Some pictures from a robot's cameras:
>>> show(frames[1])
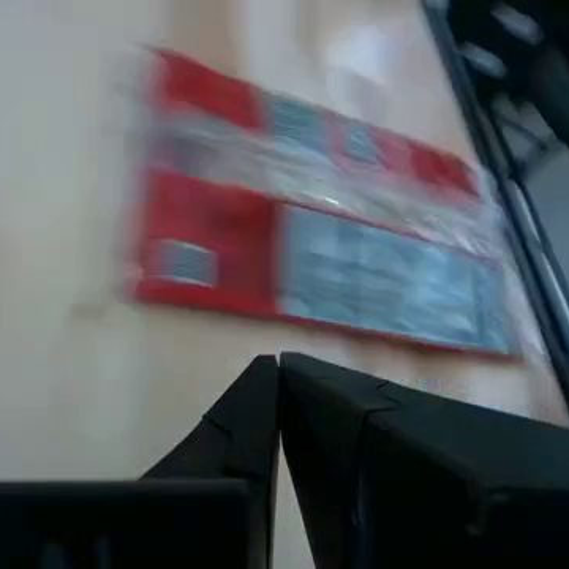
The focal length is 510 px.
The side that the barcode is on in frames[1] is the left.
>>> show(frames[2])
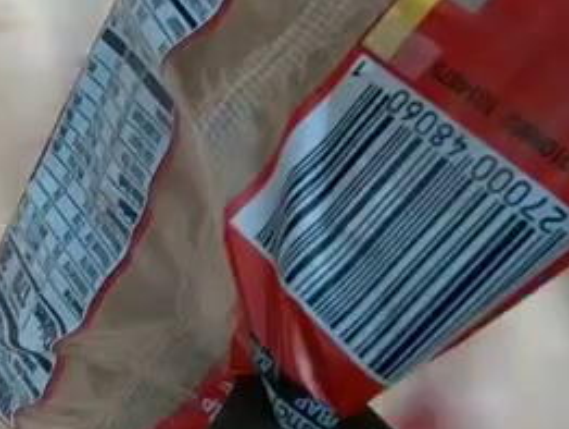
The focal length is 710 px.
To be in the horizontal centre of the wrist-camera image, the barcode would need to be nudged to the left.
